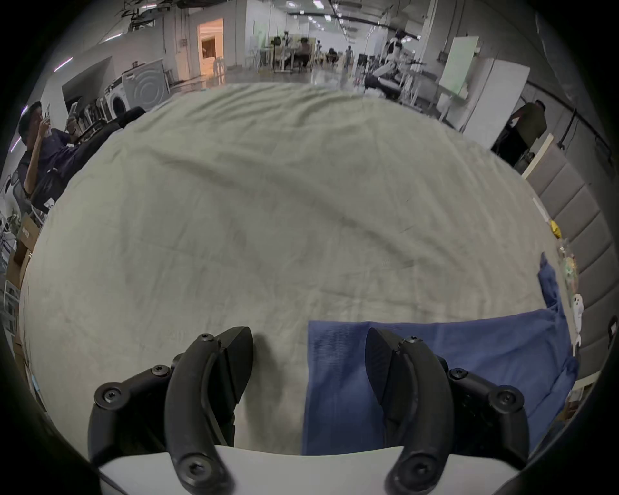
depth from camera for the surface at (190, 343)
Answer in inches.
3.3 in
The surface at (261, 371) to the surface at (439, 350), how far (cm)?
13.4 cm
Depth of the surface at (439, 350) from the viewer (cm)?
10.7 cm
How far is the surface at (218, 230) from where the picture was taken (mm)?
122 mm
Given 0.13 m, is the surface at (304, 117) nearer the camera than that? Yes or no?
no
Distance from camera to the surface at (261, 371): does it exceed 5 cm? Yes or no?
yes
